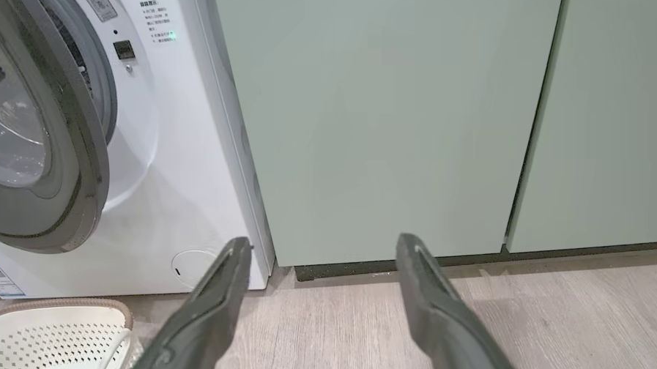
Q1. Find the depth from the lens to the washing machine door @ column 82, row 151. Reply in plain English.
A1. I'd say 40.3cm.

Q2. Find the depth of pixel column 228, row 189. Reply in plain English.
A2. I'd say 58.0cm.

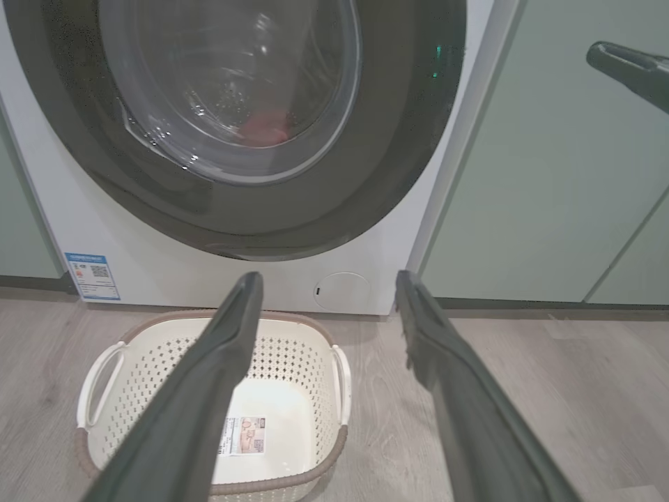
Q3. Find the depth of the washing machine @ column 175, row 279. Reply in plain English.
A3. I'd say 64.8cm.

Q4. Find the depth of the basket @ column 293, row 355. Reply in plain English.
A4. I'd say 57.6cm.

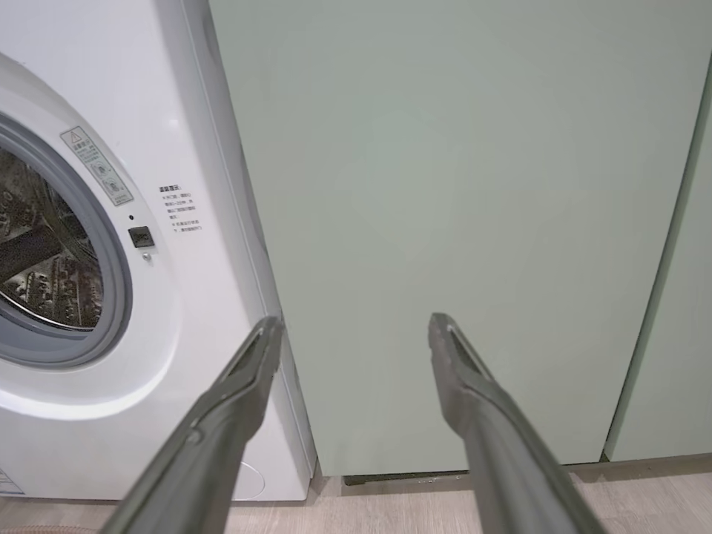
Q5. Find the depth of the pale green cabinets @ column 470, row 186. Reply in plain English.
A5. I'd say 35.7cm.

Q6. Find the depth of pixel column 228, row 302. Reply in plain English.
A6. I'd say 41.3cm.

